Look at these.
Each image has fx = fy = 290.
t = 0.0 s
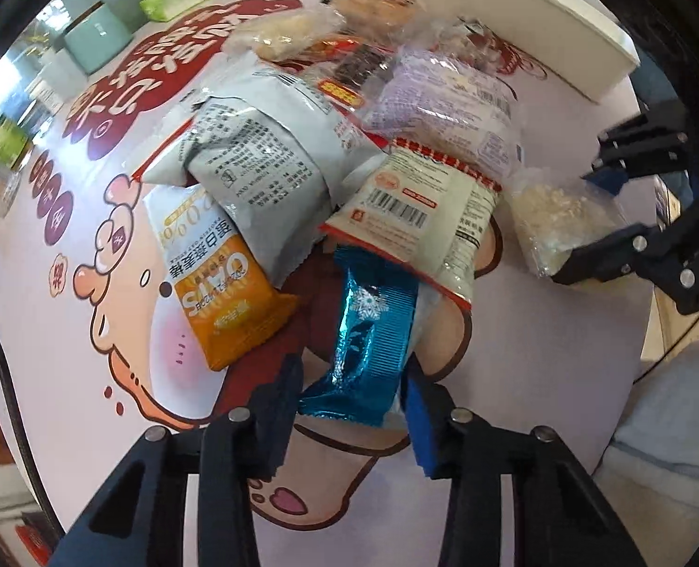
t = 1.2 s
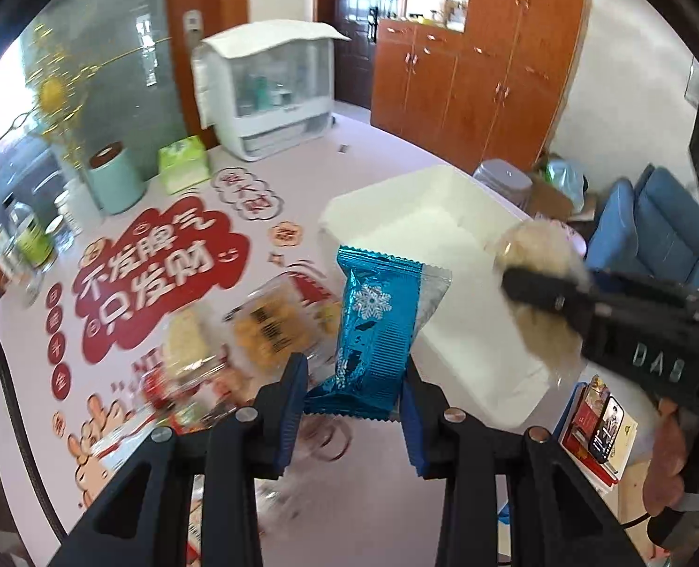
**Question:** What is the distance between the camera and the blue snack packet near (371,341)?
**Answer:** 98mm

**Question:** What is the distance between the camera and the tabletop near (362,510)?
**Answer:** 215mm

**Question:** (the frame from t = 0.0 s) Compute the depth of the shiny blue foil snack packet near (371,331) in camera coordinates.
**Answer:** 108mm

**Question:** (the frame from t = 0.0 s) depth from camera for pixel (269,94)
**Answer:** 93mm

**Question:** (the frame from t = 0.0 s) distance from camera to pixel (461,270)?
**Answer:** 115mm

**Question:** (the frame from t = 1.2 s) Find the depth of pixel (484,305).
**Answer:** 361mm

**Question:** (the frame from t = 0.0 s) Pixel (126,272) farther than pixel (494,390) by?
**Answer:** 21mm

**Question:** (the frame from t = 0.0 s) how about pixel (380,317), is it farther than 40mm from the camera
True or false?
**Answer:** true

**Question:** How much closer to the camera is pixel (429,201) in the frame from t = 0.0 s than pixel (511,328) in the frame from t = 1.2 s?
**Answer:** 218mm

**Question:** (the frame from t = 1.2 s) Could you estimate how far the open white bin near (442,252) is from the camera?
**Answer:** 414mm

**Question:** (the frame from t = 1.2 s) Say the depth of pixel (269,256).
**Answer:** 399mm

